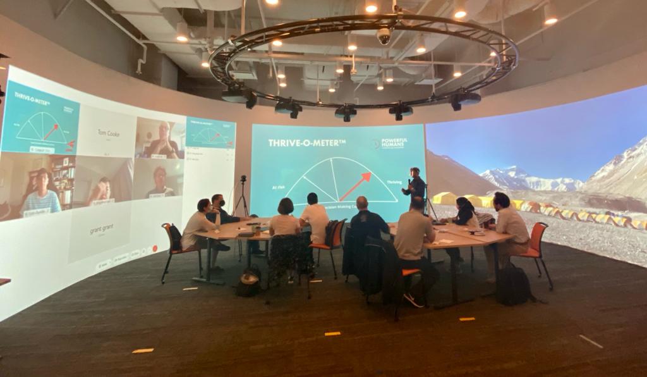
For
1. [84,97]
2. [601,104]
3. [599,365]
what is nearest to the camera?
[599,365]

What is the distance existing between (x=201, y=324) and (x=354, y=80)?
24.1 ft

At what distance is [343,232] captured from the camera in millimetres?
7785

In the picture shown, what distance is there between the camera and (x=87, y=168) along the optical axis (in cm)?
418

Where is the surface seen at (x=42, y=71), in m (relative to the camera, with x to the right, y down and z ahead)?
(-3.79, -1.57, 3.39)

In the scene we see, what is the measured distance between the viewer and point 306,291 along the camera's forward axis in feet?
12.3

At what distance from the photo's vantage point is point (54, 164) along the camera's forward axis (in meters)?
3.59

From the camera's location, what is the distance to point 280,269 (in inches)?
136

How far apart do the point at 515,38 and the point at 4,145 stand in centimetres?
944

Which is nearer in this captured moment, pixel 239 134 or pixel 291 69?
pixel 239 134

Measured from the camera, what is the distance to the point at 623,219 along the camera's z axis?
4809 millimetres

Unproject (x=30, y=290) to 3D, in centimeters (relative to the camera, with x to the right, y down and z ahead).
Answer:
(-384, 133, 329)

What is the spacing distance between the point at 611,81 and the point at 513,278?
192 inches

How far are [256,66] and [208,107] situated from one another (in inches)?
96.4

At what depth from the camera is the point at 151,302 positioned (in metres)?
3.42

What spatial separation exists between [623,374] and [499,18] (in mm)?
5067

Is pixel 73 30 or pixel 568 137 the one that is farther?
pixel 568 137

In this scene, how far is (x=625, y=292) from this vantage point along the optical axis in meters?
3.54

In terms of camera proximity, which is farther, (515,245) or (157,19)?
(157,19)

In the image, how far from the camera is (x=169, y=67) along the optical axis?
6.72 meters

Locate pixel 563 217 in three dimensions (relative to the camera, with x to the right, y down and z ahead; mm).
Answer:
(5541, 679, 5812)

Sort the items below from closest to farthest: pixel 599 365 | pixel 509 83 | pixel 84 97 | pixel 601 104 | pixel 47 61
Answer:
pixel 599 365
pixel 47 61
pixel 84 97
pixel 601 104
pixel 509 83

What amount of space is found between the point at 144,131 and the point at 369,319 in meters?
5.57
